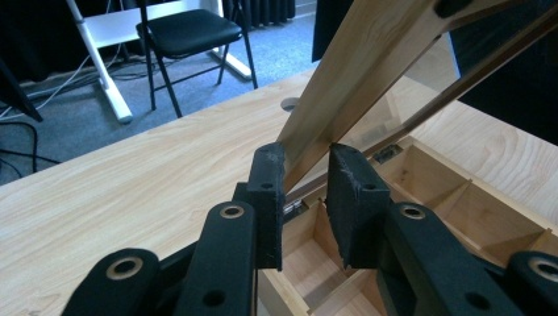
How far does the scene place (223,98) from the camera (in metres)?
1.62

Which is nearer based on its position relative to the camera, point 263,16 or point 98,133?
point 98,133

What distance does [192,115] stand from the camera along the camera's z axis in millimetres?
481

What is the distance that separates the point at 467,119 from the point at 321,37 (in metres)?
1.05

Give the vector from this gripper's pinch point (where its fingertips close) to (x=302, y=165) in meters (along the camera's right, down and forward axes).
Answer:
(0.000, -0.005, 0.007)

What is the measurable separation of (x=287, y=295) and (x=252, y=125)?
304 millimetres

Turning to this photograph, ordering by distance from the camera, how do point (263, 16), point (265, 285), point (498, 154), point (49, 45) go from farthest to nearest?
point (263, 16) → point (49, 45) → point (498, 154) → point (265, 285)

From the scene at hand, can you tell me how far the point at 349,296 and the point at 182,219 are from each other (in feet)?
0.65

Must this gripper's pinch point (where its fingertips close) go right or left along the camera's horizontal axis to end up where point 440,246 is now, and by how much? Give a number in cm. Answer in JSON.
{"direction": "right", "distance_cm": 2.3}

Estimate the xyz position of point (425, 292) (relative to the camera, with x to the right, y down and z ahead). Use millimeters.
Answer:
(26, 24, 51)

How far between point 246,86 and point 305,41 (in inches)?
30.89

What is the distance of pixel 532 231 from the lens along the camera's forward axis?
0.25 meters

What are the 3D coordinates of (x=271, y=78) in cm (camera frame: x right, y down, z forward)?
(-4.6, -49.9, 178.1)

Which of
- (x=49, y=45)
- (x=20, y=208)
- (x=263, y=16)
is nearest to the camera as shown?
(x=20, y=208)

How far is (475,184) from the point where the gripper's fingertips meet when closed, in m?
0.24

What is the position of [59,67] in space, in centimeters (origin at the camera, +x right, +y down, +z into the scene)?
(-134.0, -55.4, 173.1)

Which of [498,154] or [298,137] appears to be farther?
[498,154]

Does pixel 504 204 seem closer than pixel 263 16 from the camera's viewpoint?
Yes

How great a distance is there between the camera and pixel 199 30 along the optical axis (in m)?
1.18

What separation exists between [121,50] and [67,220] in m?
1.89

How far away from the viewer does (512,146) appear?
16.95 inches

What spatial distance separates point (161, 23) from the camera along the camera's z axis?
123.5 cm

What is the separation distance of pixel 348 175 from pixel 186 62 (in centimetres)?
206.5

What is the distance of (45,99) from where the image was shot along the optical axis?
1.58 meters

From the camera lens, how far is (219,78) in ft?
5.58

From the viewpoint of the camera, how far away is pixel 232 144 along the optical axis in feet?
1.40

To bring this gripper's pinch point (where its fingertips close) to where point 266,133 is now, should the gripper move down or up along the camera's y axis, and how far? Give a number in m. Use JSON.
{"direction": "up", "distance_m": 0.046}
